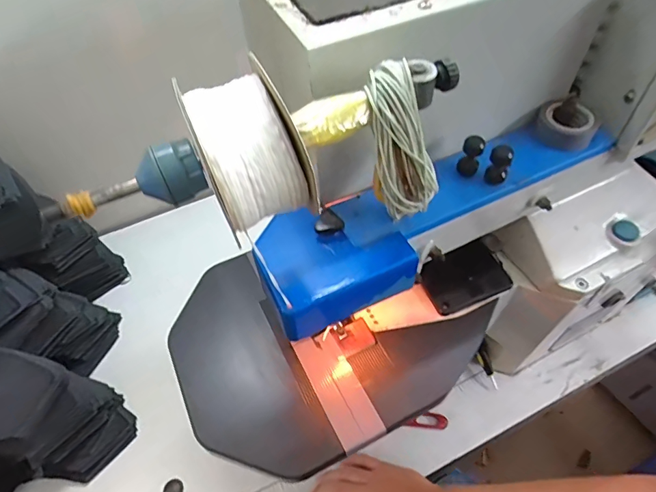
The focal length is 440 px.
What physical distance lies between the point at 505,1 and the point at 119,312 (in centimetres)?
62.4

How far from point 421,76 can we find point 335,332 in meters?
0.25

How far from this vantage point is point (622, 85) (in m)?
0.41

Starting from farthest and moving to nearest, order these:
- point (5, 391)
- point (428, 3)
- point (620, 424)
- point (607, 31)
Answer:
point (620, 424) → point (5, 391) → point (607, 31) → point (428, 3)

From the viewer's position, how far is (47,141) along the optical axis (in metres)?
0.64

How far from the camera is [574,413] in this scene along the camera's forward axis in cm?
114.3

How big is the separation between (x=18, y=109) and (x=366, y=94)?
23.12 inches

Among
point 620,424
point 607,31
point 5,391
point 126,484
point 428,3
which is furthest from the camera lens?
point 620,424

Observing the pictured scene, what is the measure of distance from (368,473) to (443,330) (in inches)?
7.81

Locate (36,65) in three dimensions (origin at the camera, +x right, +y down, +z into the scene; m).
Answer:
(-0.398, -0.247, 0.597)

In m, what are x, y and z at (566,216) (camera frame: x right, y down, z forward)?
(0.235, -0.029, 0.431)

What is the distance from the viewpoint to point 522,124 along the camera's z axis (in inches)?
15.87

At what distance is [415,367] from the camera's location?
1.321 ft

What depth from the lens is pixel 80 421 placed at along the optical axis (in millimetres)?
509

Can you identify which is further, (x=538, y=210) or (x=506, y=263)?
(x=506, y=263)

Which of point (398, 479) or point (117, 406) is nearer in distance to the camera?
point (398, 479)

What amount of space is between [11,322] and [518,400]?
2.031ft

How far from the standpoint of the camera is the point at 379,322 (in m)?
0.43

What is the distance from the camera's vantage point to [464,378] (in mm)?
570

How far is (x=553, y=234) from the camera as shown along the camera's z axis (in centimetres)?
45.4

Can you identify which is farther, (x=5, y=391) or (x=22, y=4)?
(x=22, y=4)

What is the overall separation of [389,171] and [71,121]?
1.878ft

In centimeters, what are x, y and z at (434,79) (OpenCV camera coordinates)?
(6.3, -9.9, 25.9)
